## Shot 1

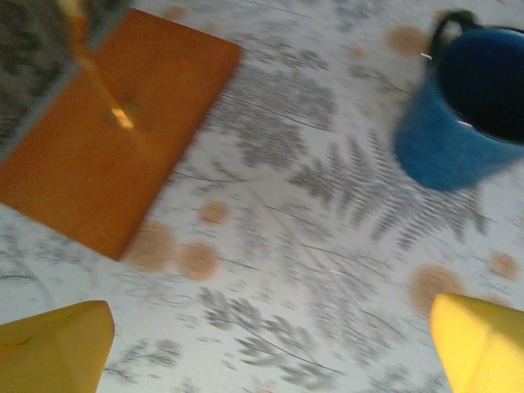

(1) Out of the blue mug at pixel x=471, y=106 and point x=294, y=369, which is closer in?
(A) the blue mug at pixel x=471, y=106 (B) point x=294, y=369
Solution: B
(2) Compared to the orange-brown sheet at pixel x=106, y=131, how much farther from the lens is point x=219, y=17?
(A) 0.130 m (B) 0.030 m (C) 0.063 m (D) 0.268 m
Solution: C
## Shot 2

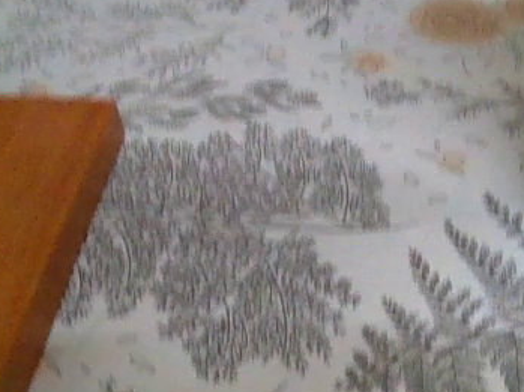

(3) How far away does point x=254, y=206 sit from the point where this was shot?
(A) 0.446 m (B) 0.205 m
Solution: B
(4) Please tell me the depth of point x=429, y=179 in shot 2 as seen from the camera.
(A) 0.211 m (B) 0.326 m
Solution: A
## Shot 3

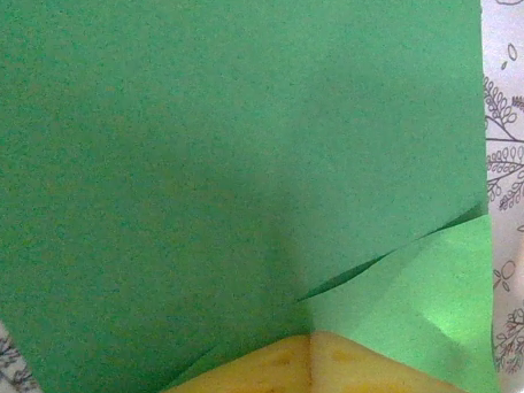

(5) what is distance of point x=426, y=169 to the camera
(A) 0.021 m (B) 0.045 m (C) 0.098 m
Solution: C
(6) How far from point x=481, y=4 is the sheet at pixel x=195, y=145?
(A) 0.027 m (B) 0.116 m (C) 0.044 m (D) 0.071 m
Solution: D
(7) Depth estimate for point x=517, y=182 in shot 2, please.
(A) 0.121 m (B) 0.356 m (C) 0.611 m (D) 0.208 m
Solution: D
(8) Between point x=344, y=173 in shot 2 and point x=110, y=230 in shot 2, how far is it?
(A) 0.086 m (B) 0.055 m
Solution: A
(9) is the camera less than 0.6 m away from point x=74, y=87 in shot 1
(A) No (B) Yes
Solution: B
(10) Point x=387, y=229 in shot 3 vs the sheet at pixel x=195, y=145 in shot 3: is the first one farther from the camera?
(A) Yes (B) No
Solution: A
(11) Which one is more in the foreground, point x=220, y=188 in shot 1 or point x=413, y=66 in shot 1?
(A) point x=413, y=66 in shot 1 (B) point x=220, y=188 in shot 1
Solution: B
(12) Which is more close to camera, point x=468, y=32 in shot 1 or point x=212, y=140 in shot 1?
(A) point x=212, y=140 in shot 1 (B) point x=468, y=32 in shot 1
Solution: B
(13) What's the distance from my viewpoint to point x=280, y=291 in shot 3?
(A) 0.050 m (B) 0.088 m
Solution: B
